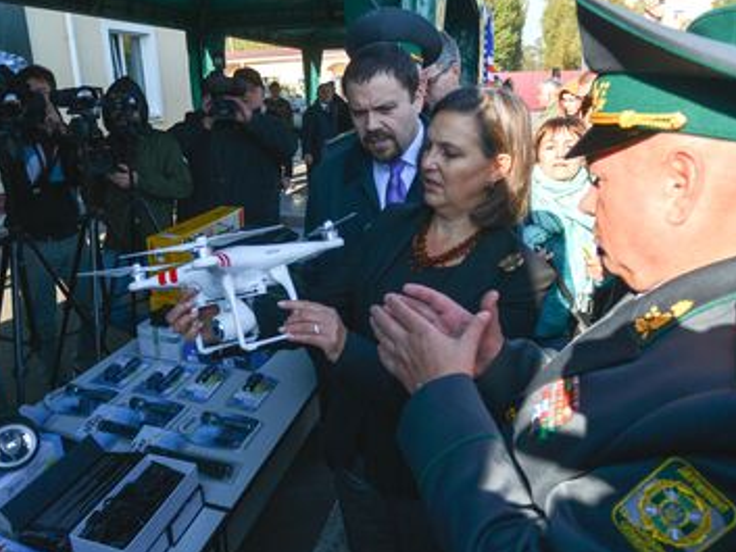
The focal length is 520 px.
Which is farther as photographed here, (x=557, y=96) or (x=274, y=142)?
(x=557, y=96)

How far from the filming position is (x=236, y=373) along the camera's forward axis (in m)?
2.43

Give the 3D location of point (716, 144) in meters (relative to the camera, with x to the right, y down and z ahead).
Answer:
(0.54, -0.21, 0.90)

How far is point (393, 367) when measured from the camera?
3.96 ft

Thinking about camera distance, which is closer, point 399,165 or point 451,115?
point 451,115

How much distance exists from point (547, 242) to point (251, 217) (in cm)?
261

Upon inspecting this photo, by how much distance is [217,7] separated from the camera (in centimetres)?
711

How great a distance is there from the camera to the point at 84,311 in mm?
3765

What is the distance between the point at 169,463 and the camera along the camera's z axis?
164cm

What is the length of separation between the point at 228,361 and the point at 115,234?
2.26 metres

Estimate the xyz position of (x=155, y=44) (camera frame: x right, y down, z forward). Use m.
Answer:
(-5.18, -5.61, 11.84)

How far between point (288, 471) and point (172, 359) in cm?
128

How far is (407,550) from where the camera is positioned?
180 centimetres

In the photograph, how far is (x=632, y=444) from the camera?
0.81 metres

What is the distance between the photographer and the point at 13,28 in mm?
8268

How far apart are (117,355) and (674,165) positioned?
251cm

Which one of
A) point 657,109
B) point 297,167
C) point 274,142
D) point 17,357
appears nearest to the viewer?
point 657,109

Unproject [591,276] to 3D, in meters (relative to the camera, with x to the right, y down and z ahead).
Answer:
(1.32, -0.01, 3.38)

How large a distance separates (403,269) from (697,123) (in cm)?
95

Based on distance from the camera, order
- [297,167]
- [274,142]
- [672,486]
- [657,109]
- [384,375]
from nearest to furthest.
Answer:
[672,486]
[657,109]
[384,375]
[274,142]
[297,167]

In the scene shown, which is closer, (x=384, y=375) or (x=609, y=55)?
(x=609, y=55)

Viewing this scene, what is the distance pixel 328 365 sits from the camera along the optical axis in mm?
1914

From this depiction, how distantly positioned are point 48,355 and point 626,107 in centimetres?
426
